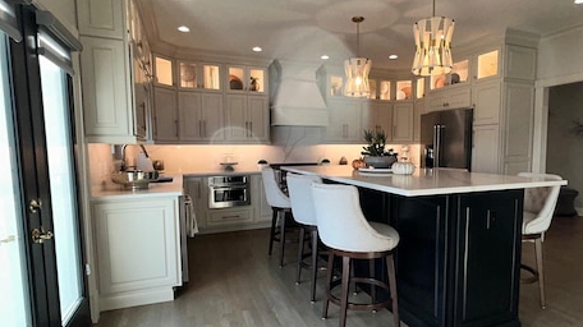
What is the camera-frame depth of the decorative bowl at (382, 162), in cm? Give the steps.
Edges: (363, 160), (397, 160)
Actual size across the line of sight ≈ 30.8 cm
Size in the image = 397 - 363 = 34 px
Focal length ≈ 340 px
Depth = focal length · actual size / size in the image = 340 · 30.8 / 34 = 308.0 cm
